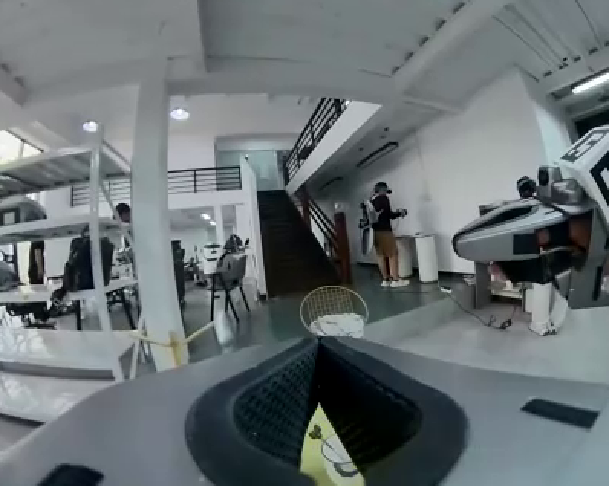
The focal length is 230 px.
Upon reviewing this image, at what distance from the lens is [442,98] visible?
2.373 meters

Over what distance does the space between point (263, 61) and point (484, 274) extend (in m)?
3.459

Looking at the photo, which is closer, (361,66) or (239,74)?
(239,74)

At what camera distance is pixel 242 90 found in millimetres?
1886

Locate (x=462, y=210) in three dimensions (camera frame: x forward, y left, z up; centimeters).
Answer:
(290.4, -229.0, 44.7)

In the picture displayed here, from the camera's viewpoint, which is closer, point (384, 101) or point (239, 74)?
point (239, 74)

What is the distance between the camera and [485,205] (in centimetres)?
246.1

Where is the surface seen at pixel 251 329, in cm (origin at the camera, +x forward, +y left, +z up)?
(241.1, 56.9, -93.4)

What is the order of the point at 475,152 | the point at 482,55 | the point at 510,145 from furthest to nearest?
the point at 475,152, the point at 510,145, the point at 482,55

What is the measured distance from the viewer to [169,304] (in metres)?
1.560

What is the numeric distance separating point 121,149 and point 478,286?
322.29 inches

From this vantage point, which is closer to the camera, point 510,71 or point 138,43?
point 138,43

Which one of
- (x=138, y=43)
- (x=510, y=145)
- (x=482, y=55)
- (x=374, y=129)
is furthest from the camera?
(x=374, y=129)

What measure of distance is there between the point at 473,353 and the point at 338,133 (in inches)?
135.74

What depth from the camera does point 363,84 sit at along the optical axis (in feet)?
6.699

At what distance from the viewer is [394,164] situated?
4062 mm

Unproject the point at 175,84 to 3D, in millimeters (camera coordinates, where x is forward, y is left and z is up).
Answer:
(1604, 1145, 1348)

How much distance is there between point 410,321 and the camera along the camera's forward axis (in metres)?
2.249

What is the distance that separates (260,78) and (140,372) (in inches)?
109.52

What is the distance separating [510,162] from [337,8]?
8.383ft

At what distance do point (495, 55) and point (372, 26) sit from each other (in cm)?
151.1

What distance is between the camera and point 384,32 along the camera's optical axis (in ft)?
4.843

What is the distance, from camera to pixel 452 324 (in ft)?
7.482
